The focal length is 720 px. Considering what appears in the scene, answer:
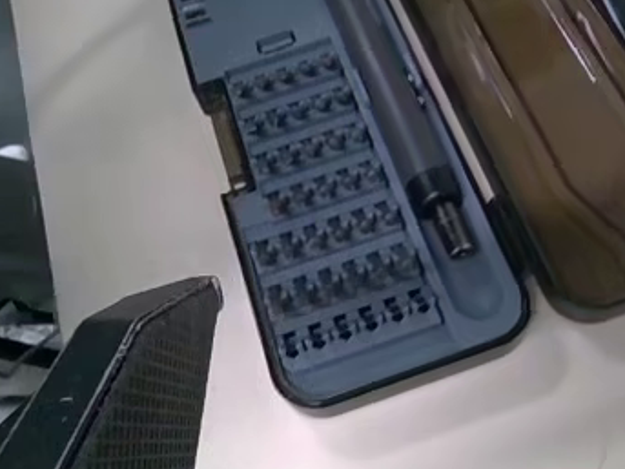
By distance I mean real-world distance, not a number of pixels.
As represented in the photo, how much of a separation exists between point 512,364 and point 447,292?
2.9cm

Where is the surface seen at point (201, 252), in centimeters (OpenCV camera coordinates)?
(-3.7, 0.6, 24.8)

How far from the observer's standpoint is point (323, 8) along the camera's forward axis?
0.903 ft

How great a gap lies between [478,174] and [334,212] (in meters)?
0.050

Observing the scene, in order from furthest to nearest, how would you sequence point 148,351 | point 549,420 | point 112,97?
point 112,97 > point 549,420 > point 148,351

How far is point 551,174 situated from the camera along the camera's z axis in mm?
231

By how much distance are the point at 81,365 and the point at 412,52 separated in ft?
0.709

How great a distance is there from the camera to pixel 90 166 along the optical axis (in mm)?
272

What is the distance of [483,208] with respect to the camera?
234 mm

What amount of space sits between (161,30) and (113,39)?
20mm

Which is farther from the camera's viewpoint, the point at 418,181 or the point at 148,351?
the point at 418,181

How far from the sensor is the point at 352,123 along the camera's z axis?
0.816 ft

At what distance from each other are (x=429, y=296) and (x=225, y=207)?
78mm

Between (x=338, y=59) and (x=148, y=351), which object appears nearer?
(x=148, y=351)

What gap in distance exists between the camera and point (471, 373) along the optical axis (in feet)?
0.705

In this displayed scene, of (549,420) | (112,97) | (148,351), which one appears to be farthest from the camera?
(112,97)

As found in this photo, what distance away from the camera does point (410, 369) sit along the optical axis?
20.8cm

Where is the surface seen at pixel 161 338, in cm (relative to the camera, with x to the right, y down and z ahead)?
(-1.7, 1.2, 8.1)

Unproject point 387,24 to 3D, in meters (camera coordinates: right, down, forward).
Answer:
(0.028, -0.078, 0.268)

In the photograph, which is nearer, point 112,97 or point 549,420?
point 549,420

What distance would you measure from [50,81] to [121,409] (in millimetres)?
252

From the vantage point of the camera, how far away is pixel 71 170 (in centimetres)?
27.3

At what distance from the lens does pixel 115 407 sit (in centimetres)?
6.8
